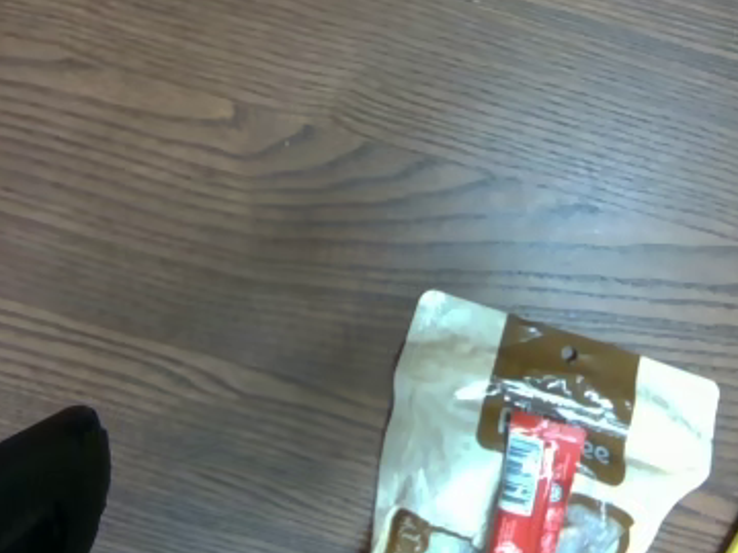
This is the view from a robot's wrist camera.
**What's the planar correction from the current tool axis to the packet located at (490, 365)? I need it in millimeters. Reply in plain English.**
Aligning the claw with the packet located at (490, 365) in the end effector's frame takes 18 millimeters right and 138 millimeters down.

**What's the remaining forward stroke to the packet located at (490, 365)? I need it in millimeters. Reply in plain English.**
188 millimeters from the fingertips.

